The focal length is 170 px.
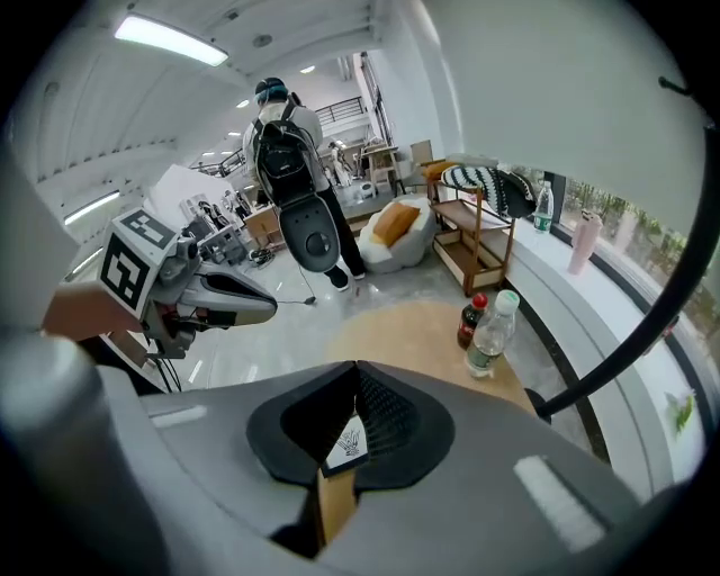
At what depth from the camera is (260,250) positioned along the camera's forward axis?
9.426 feet

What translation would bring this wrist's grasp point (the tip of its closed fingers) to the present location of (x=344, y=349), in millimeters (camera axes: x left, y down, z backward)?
(32, 142, -379)

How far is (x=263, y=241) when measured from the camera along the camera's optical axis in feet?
9.847

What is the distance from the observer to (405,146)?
226.6 centimetres

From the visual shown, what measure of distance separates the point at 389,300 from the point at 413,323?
0.793m

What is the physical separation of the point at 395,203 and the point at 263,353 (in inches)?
72.83

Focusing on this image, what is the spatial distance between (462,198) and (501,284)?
0.819 m

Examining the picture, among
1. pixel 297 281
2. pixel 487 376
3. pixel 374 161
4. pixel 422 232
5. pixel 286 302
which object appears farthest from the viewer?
pixel 374 161

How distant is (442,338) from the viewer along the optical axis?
421 millimetres

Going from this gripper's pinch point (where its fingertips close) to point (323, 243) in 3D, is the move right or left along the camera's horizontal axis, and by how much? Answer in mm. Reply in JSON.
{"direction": "left", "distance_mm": 213}

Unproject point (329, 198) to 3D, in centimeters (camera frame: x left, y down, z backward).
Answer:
(19.8, -58.4, -109.2)

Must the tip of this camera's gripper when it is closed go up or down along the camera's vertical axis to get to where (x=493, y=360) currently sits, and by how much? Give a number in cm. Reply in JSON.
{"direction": "down", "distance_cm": 9.3}

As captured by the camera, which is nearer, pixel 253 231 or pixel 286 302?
pixel 286 302

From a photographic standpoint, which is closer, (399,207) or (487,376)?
(487,376)

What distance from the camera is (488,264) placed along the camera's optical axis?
1.122m

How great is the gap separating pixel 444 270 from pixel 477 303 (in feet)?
3.850

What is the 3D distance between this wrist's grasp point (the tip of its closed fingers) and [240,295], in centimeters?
14.2

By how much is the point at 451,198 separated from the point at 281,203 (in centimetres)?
160.4

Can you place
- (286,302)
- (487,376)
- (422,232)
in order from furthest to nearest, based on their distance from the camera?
1. (286,302)
2. (422,232)
3. (487,376)

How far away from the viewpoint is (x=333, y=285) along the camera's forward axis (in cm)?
152.2

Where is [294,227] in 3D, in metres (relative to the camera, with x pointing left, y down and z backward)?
(0.396, -0.347, -0.997)

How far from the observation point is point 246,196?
4.929 m

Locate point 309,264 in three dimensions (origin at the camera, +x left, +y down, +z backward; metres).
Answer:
(0.304, -0.118, -1.054)

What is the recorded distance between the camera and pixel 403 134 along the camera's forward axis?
2161 mm

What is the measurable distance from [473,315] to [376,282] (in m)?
1.180

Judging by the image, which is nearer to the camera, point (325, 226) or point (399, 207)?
point (325, 226)

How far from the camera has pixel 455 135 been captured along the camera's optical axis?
1.174 metres
